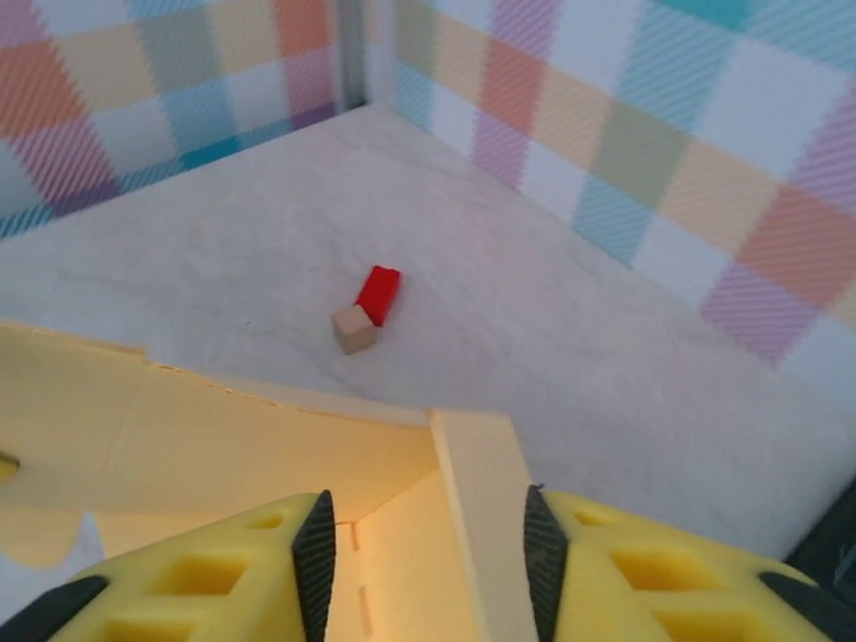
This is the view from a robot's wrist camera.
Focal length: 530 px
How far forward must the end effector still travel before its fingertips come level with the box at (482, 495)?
7.4 centimetres
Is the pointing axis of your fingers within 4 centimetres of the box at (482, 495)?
no
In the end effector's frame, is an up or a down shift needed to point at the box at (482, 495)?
down
